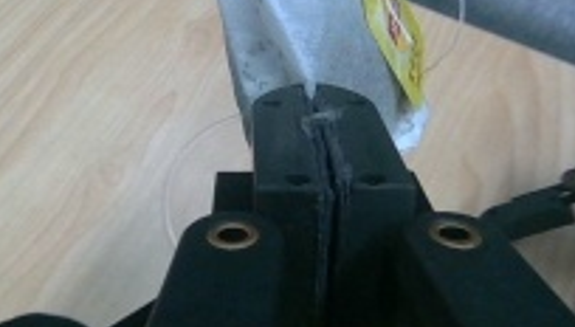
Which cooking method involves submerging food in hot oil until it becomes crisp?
Deep frying.
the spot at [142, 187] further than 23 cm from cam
yep
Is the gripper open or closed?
It is closed, or nearly so.
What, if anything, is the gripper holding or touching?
A pale grey-white tea bag.
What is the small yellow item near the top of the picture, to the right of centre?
It is a yellow paper tag with red markings, resembling the tag of a tea bag.
